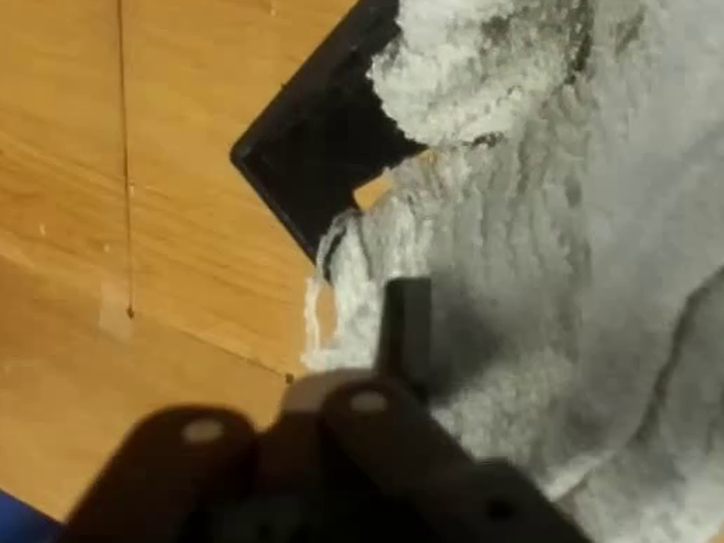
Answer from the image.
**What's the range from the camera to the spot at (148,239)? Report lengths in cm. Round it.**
45 cm

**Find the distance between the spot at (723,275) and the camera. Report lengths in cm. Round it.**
13 cm

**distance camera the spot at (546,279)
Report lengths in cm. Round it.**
15 cm

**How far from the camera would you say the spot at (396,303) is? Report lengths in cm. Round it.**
15 cm

